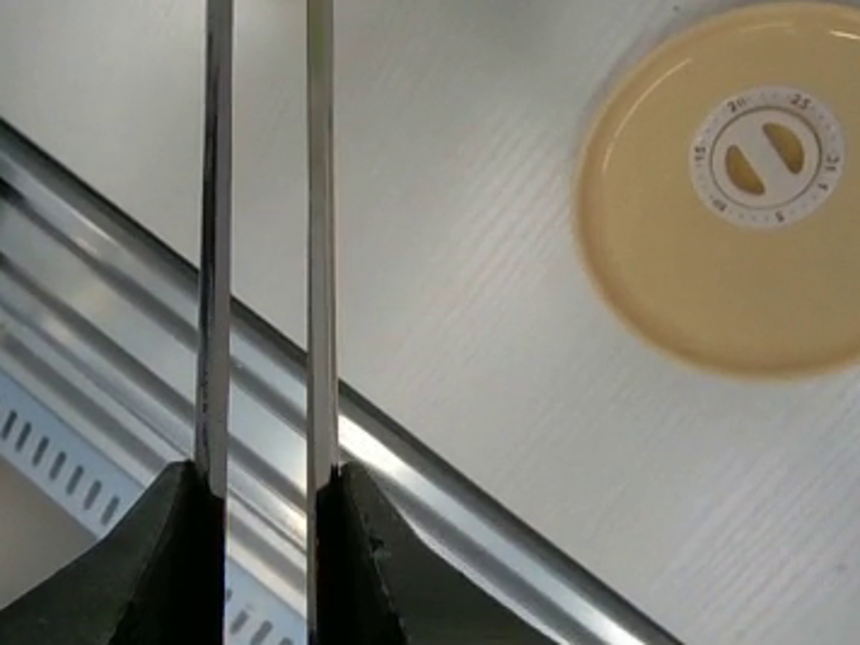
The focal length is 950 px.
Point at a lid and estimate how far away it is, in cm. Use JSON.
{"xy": [786, 189], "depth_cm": 28.4}
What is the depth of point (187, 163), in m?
0.378
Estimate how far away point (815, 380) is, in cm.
30.2
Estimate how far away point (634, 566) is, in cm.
34.2
